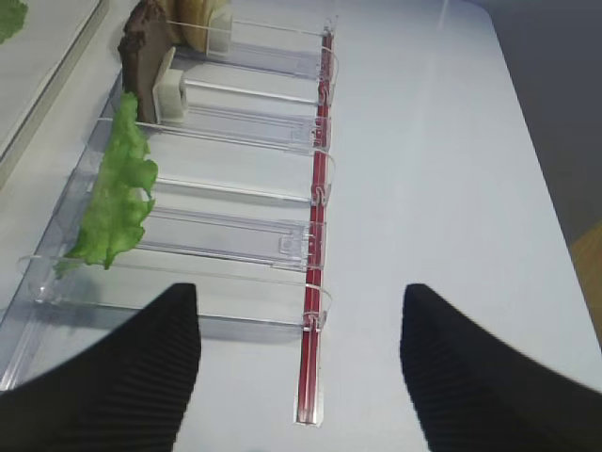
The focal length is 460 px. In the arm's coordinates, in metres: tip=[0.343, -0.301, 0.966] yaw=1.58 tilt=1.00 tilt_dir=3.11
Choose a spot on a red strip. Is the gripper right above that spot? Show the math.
Red strip: pixel (316, 244)
Where the gripper would land: (276, 429)
Offset right in the picture ≈ 0.024 m
Offset up in the picture ≈ 0.126 m
Picture right, in the arm's axes = (cos(yaw), sin(yaw)) = (cos(1.58), sin(1.58)) = (-0.009, 1.000)
Picture up, in the arm's axes = (-sin(yaw), cos(yaw)) = (-1.000, -0.009)
Move = offset right × picture right + offset up × picture up = 0.024 × (-0.009, 1.000) + 0.126 × (-1.000, -0.009) = (-0.126, 0.023) m
New position = tip + move = (0.343, -0.301) + (-0.126, 0.023) = (0.217, -0.278) m
Distance to move = √((-0.126)² + 0.023²) = 0.128 m
Lined up (within 0.02 m)? 0.128 ≥ 0.02, so no
